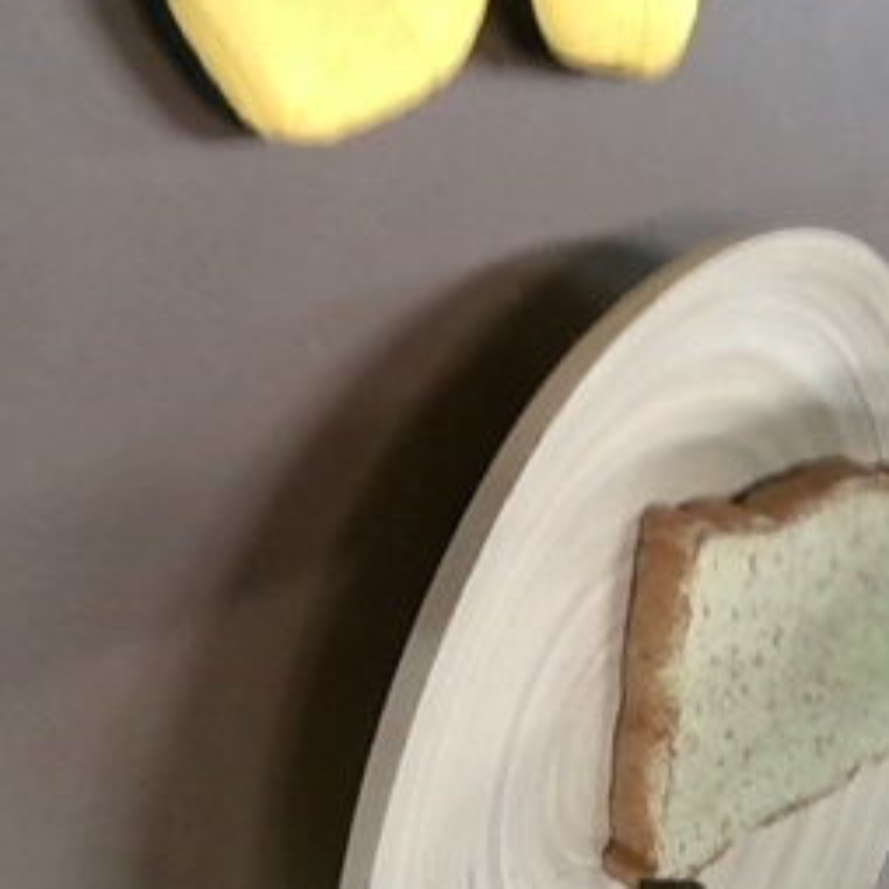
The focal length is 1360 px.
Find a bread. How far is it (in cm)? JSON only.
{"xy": [792, 603], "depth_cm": 39.6}
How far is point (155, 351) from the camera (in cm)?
25.9
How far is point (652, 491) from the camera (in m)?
0.37
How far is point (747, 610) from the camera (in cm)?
38.3
